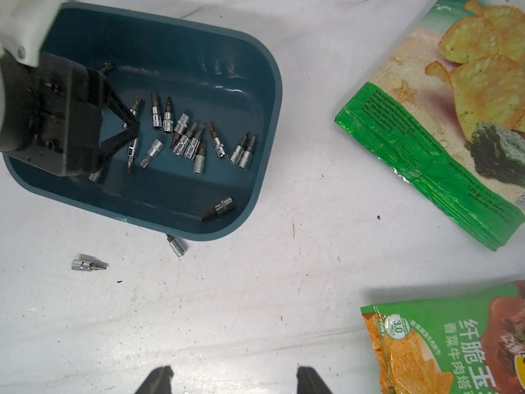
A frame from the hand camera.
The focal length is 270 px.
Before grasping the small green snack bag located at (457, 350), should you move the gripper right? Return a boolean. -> true
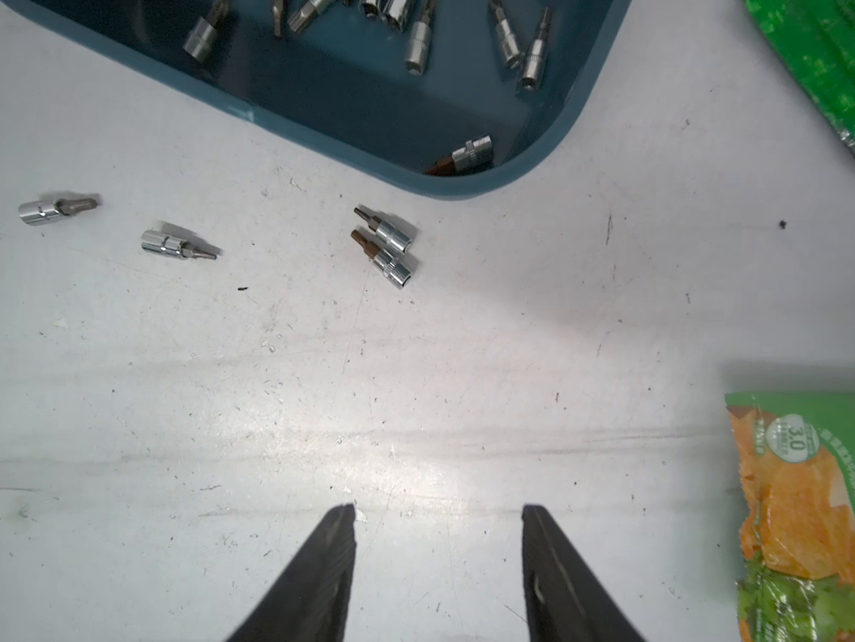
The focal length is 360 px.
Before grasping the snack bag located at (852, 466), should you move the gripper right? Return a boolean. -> true
